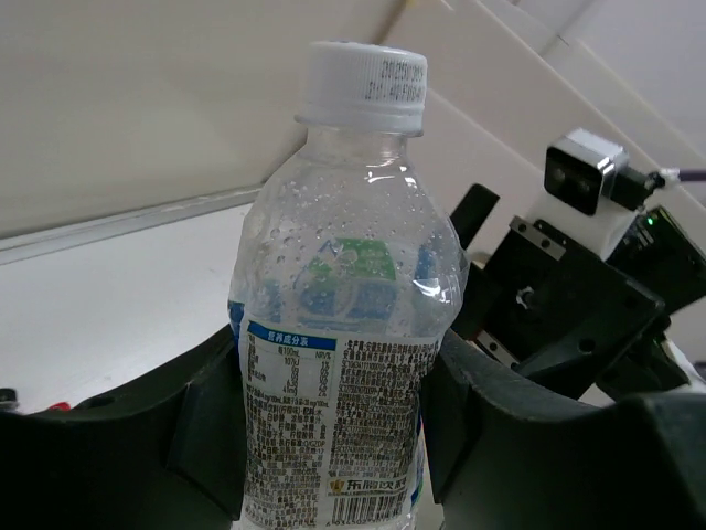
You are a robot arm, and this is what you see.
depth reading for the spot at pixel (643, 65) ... 1.572 metres.
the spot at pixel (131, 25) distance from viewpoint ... 0.495 metres.
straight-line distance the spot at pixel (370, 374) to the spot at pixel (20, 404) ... 0.568 metres.
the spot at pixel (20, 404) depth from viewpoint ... 0.493 metres.
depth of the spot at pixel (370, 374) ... 0.102 metres.
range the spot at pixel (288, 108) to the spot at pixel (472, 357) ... 0.837 metres.
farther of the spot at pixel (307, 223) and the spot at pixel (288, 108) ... The spot at pixel (288, 108).
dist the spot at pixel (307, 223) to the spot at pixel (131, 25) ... 0.539 metres.
